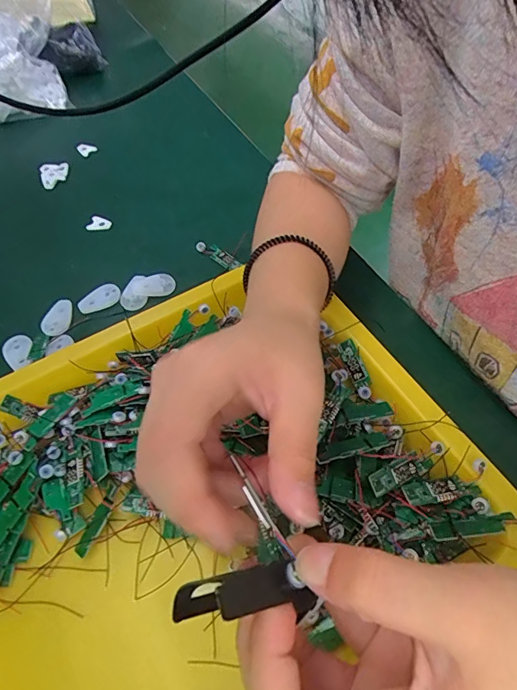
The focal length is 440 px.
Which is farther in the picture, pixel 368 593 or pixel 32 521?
pixel 32 521

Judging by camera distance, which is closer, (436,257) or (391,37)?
(391,37)

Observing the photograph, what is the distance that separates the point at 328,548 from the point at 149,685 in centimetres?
16.1

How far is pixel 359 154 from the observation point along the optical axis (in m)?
0.29

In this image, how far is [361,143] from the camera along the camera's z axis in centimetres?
27.8

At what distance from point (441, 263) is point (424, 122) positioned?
3.28 inches

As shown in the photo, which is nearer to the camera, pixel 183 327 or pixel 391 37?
pixel 391 37

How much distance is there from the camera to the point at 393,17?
8.60 inches

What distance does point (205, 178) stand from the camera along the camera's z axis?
1.596 ft

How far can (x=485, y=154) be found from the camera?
21.7cm

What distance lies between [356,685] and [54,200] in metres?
0.48

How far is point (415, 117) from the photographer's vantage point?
0.25 m

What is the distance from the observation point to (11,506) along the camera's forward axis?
0.865 feet

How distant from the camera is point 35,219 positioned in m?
0.44

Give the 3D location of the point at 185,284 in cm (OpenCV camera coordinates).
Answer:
(-6.4, -5.4, 38.9)

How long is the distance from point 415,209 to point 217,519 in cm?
24.8

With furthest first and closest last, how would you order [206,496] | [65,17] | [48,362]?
[65,17], [48,362], [206,496]

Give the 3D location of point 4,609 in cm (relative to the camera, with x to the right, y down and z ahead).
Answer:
(-14.2, 14.8, 24.7)

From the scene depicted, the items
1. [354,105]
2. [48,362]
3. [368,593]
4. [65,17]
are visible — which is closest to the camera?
[368,593]

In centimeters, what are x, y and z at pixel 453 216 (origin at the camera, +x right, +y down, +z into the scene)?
(11.0, -7.3, 25.0)

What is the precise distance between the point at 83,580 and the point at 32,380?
0.13 meters

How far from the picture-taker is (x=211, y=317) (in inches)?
12.91

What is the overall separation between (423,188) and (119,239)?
27.9 cm
